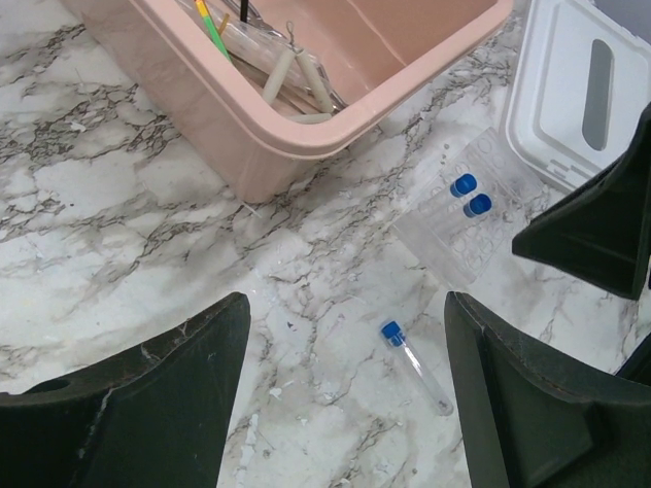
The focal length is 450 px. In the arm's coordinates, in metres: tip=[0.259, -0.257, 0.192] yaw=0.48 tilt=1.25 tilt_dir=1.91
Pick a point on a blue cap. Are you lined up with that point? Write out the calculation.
Blue cap: at (465, 184)
Where the gripper would land if it went straight down: (255, 357)
Offset right in the image ≈ 0.116 m
Offset up in the image ≈ 0.111 m
Image right, in the arm's axes = (cos(yaw), sin(yaw)) = (cos(0.48), sin(0.48)) = (0.887, 0.462)
Image up, in the arm's axes = (-sin(yaw), cos(yaw)) = (-0.462, 0.887)
Move = offset right × image right + offset up × image up = 0.116 × (0.887, 0.462) + 0.111 × (-0.462, 0.887) = (0.052, 0.152) m
New position = tip + move = (0.259, -0.257) + (0.052, 0.152) = (0.311, -0.105) m
Length of the move = √(0.052² + 0.152²) = 0.161 m
Lined up (within 0.02 m)? 0.161 ≥ 0.02, so no
